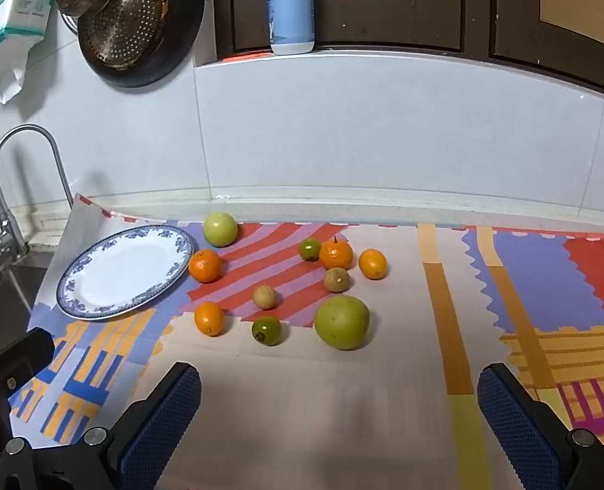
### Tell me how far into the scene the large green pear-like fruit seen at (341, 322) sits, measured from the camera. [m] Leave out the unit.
0.276

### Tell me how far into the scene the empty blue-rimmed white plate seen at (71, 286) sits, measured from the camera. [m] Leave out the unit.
0.393

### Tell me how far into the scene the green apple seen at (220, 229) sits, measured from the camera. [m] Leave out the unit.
0.448

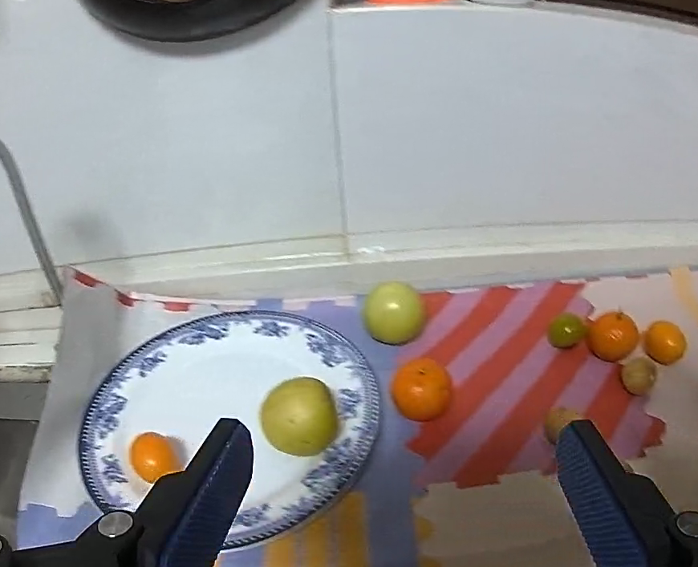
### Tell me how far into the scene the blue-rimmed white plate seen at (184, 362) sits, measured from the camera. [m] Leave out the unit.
0.376

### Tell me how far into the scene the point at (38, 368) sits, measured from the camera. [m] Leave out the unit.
0.402

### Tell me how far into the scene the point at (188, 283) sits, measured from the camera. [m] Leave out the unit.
0.419

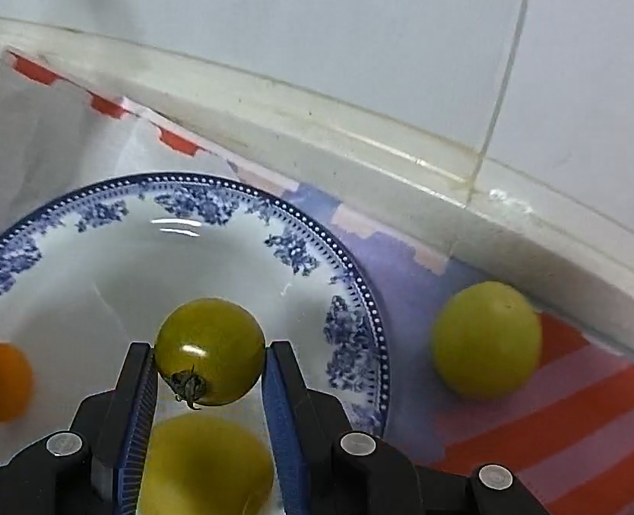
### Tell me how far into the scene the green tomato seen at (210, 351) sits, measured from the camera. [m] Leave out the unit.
0.106

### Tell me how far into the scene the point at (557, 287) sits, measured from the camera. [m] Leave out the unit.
0.202

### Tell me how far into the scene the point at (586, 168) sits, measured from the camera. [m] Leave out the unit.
0.170

